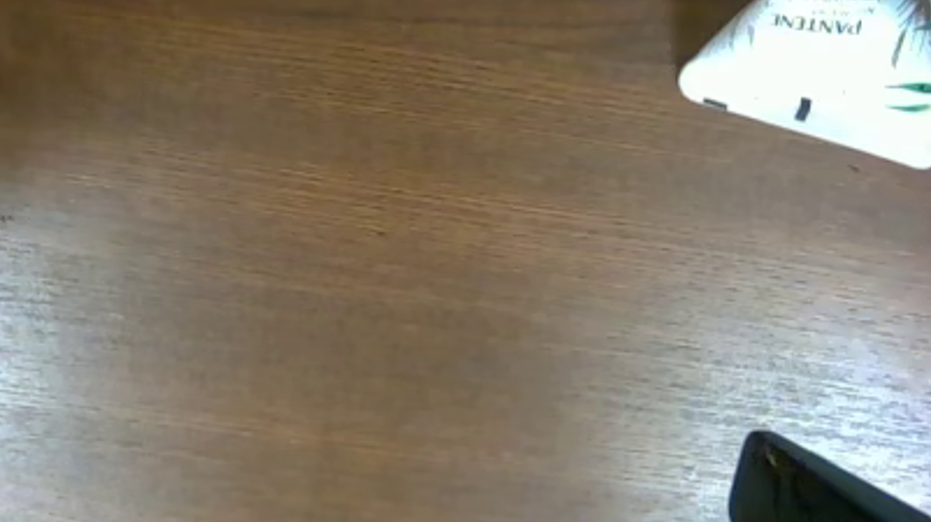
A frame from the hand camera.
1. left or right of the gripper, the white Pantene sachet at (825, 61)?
right
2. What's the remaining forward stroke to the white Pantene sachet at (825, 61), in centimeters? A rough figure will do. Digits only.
13
